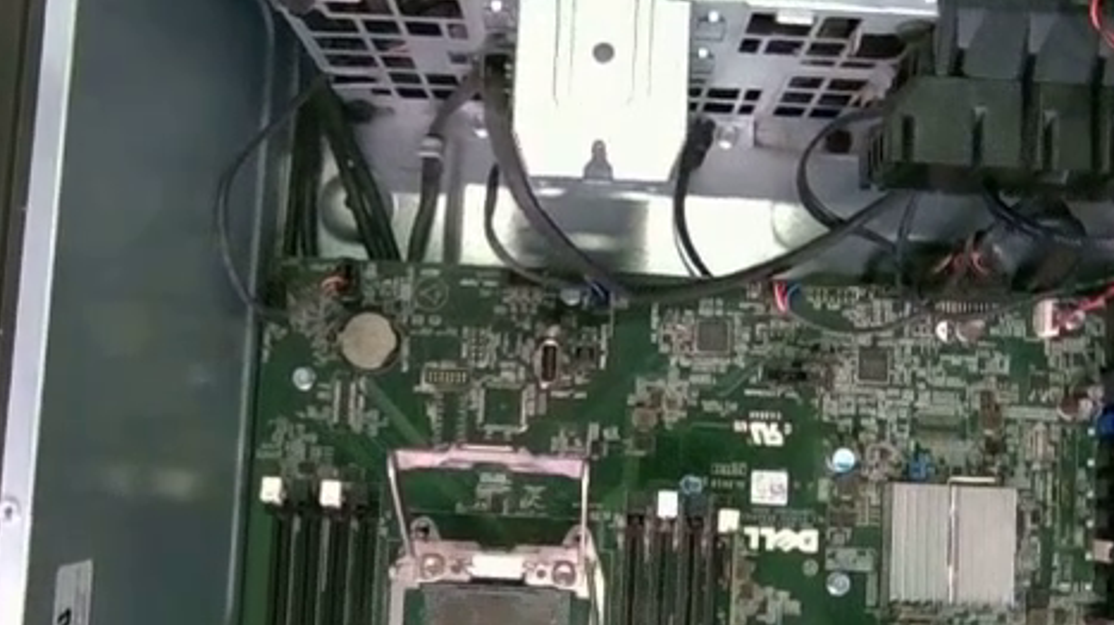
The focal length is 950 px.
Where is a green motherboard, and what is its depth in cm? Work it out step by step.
Position in the image: (817, 494)
Opposite edges: (245, 575), (1089, 607)
Apparent span = √((1089 - 245)² + (607 - 575)²) = 845 px
Real span ≈ 29.9 cm
Depth = focal length × real span / apparent span = 950 × 29.9 / 845 = 33.6 cm
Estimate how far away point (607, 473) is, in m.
0.34
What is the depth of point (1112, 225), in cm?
33.0
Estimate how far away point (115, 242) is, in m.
0.23
